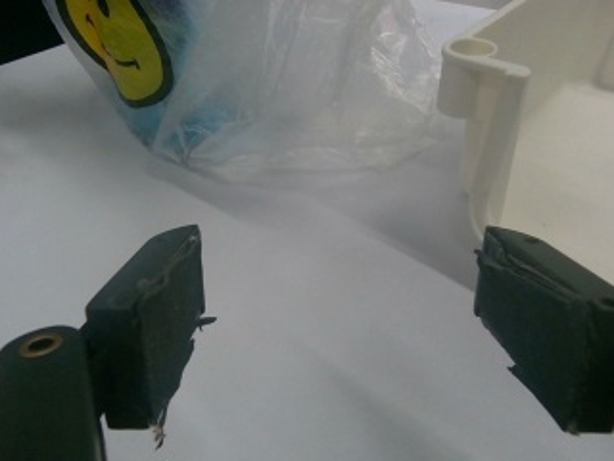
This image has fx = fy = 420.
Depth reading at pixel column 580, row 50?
27.3 cm
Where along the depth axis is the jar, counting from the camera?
There isn't a jar in this view.
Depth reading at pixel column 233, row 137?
24.2 cm
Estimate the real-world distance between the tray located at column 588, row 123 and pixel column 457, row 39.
15.1 cm
